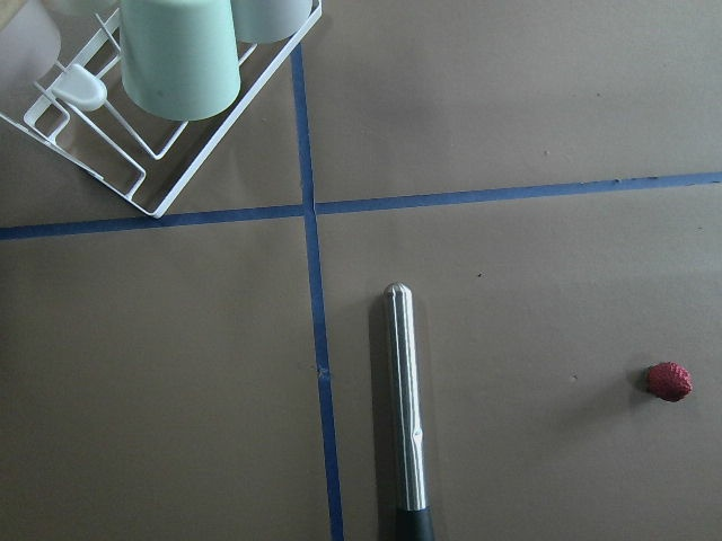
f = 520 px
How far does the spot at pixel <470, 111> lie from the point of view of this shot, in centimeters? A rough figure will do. Roughly 45 centimeters.
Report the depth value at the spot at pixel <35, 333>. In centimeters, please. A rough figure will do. Roughly 41 centimeters.
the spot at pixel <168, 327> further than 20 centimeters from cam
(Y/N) Y.
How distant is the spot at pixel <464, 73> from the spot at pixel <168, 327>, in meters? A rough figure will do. Roughly 0.32 meters.
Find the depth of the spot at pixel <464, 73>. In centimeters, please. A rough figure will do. Roughly 45 centimeters.
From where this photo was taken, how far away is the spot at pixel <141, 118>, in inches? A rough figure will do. Roughly 17 inches.
